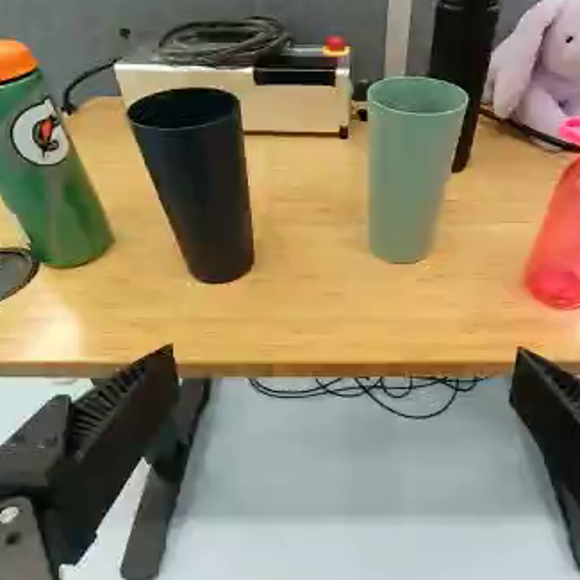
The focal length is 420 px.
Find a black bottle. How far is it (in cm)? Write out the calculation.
Position in the image: (468, 29)
Opposite edges: (433, 37), (492, 52)
Span in pixels = sqrt((492 - 433)^2 + (52 - 37)^2) = 61 px
Actual span: about 7.1 cm
Depth = focal length * actual span / span in pixels = 420 * 7.1 / 61 = 48.9 cm
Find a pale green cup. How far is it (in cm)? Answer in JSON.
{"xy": [413, 172], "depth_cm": 37.7}
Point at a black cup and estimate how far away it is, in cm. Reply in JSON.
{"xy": [198, 190], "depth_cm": 35.6}
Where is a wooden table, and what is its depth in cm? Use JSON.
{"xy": [295, 339], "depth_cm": 38.0}
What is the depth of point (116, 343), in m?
0.38
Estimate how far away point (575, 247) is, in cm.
36.3
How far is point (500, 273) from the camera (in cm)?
44.8
